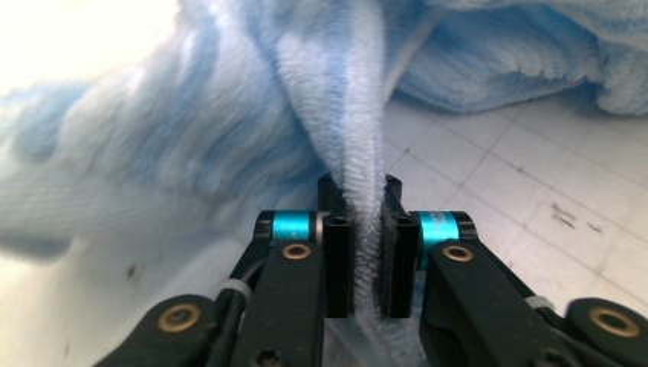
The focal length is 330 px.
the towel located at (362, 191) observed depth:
9 centimetres
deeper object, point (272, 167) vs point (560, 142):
point (560, 142)
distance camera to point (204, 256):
11 centimetres
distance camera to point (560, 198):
12 centimetres
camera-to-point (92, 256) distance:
12 centimetres
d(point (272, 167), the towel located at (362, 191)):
3 centimetres
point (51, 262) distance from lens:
12 centimetres
